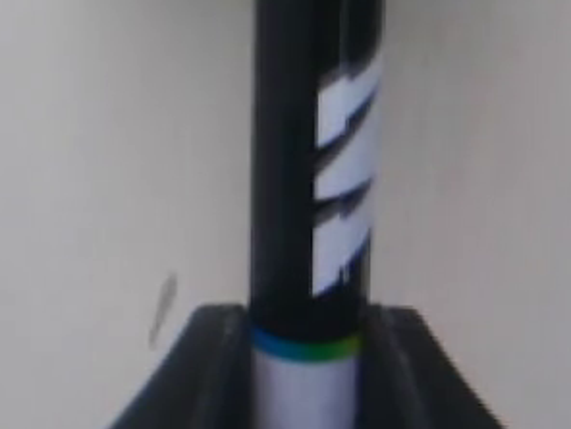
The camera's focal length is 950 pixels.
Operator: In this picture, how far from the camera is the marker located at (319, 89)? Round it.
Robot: 9 cm
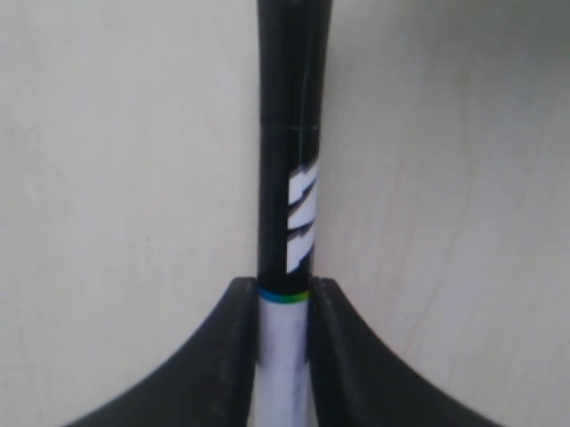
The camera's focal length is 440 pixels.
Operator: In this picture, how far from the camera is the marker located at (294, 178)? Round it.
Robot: 9 cm
